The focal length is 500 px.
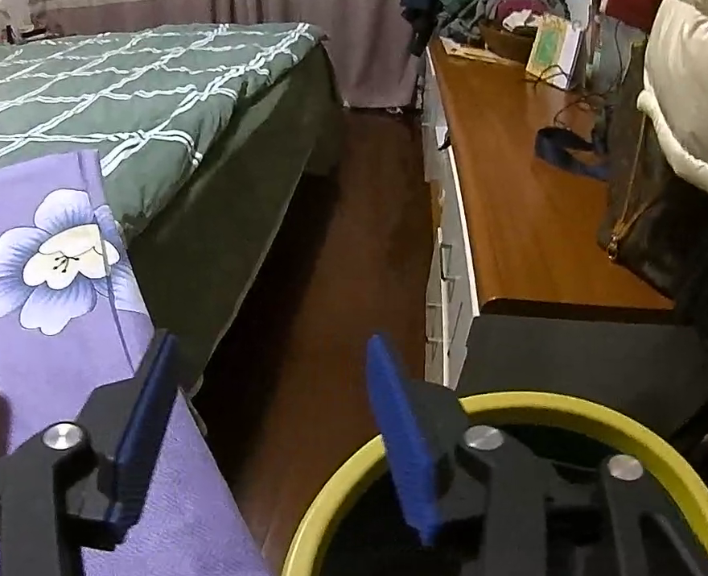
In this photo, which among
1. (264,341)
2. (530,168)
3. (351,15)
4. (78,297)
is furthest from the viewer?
(351,15)

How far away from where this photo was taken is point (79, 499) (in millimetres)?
64

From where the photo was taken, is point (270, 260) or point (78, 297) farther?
point (270, 260)

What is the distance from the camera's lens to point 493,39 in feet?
5.053

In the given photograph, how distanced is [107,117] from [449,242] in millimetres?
768

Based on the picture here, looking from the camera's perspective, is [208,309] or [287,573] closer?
[287,573]

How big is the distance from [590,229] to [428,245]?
3.503 feet

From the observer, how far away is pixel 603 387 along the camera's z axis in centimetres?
60.1

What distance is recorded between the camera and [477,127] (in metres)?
0.986

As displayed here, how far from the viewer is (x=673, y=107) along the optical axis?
12.87 inches

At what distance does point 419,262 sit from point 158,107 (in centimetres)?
98.4

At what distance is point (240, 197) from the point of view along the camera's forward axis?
101.6 cm

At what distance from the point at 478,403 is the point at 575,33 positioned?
1.353m

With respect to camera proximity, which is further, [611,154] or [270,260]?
[270,260]

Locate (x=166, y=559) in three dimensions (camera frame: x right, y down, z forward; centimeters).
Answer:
(-5.9, 9.6, 14.4)

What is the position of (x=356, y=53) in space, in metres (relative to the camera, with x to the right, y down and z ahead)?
(0.046, -1.284, 2.524)

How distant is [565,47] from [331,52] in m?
1.617

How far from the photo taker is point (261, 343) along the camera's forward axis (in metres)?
1.298

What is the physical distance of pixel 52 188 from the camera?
31.0 centimetres

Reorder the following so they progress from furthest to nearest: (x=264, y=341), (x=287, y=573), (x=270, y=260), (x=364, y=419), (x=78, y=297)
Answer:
(x=270, y=260)
(x=264, y=341)
(x=364, y=419)
(x=78, y=297)
(x=287, y=573)

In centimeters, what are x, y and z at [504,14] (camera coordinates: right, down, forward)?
(61.4, -99.9, 160.9)

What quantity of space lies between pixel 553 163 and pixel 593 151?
0.126 meters

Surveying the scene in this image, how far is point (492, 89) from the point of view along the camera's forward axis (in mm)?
1235
